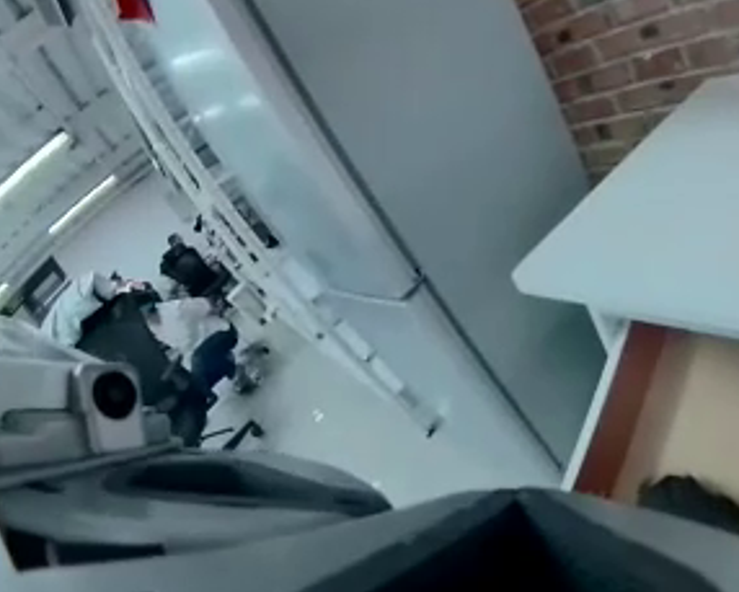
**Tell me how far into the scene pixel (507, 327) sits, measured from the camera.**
71cm

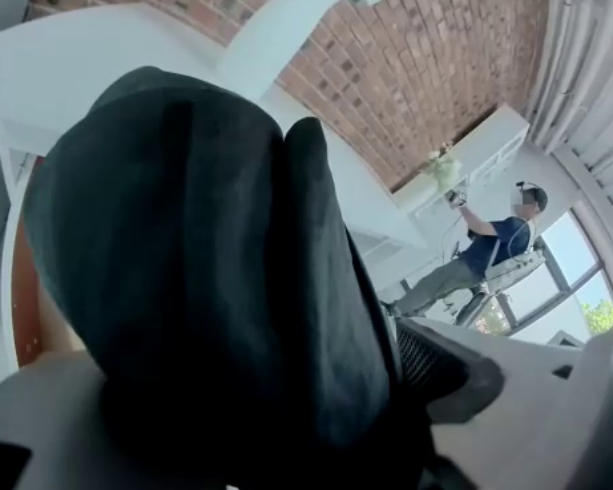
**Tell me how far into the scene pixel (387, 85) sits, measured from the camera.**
70cm

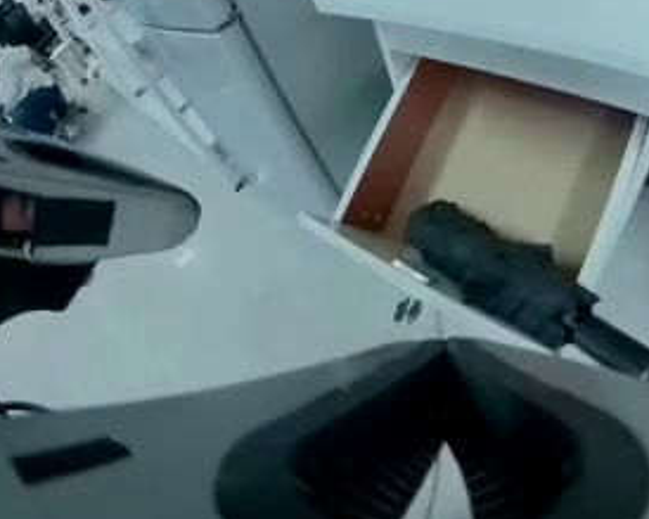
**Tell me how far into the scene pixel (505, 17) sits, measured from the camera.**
19cm

